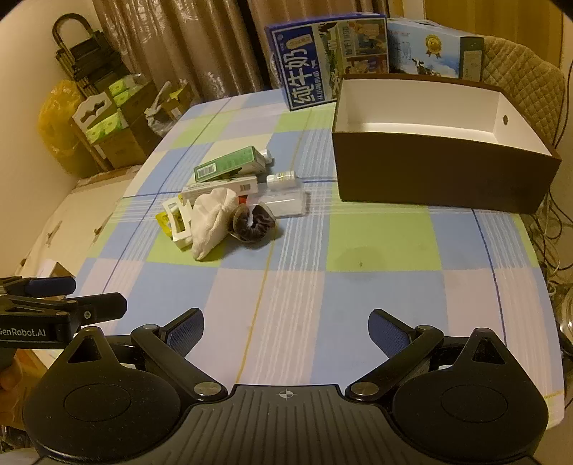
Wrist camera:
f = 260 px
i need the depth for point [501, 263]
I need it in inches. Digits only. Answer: 10.7
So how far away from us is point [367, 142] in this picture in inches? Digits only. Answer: 11.9
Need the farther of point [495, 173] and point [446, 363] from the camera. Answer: point [495, 173]
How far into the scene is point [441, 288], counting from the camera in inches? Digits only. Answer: 11.0
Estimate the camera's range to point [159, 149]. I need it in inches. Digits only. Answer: 26.1
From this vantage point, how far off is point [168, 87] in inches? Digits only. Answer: 45.3
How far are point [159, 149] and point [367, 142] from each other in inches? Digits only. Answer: 23.7
